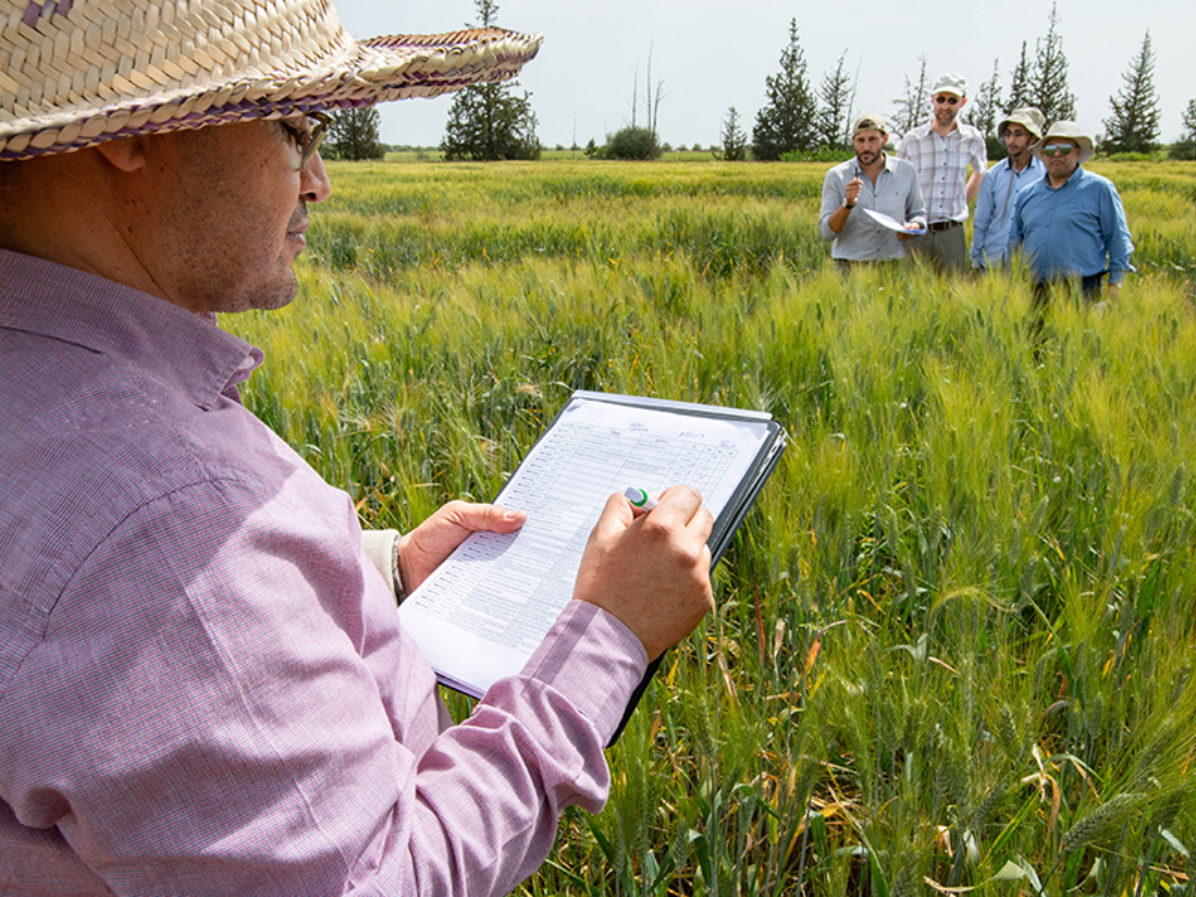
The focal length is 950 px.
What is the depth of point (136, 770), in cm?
136.0
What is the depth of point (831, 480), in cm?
221.7
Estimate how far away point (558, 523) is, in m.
1.87
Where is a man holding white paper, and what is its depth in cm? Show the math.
Location: (870, 196)
Opposite edges: (866, 262), (876, 115)
Apparent size = √((876 - 866)² + (262 - 115)²) = 147 px
Physical size ≈ 77.1 cm
Distance from the camera = focal length × physical size / apparent size = 950 × 77.1 / 147 = 498.3 cm
